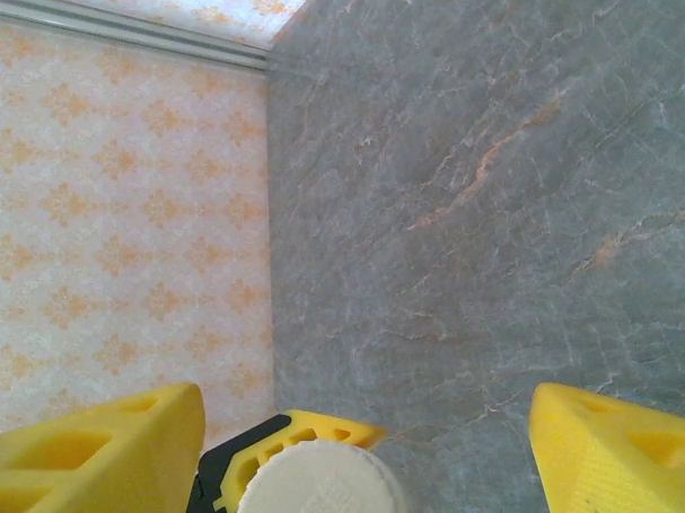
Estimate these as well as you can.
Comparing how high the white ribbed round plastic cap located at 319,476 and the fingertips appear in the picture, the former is lower.
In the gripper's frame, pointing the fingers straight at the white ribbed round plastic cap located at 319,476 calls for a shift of 1.2 cm to the left and 3.1 cm down.
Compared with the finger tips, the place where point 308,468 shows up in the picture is lower.
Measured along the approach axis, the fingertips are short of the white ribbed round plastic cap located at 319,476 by 0.6 cm.
